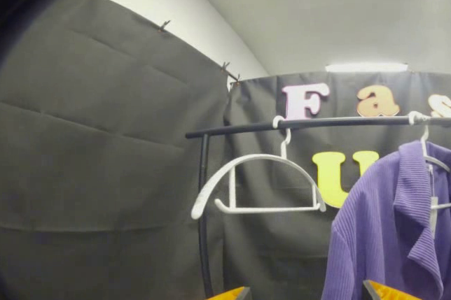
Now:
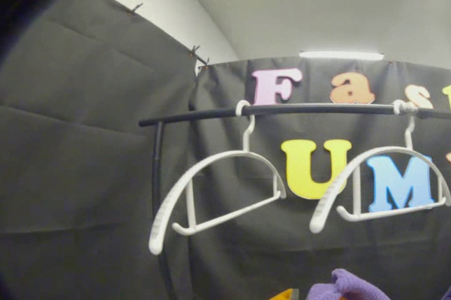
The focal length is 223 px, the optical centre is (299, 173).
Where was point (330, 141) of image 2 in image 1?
[358, 153]
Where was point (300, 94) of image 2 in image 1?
[328, 108]
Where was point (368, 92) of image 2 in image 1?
[392, 104]
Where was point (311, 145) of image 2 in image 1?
[341, 156]
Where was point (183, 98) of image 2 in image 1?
[218, 113]
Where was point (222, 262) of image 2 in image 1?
[255, 267]
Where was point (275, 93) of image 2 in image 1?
[305, 108]
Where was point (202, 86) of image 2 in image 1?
[235, 101]
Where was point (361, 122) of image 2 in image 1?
[387, 133]
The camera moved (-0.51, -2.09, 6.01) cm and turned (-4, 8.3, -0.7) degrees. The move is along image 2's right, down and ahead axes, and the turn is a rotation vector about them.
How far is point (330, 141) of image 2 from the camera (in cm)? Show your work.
Match in image 1: (358, 153)
Lens distortion: too large to triangulate
Estimated depth ≈ 100.6 cm
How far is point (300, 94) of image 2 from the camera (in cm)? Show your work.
Match in image 1: (328, 108)
Lens distortion: too large to triangulate
Estimated depth ≈ 108.3 cm
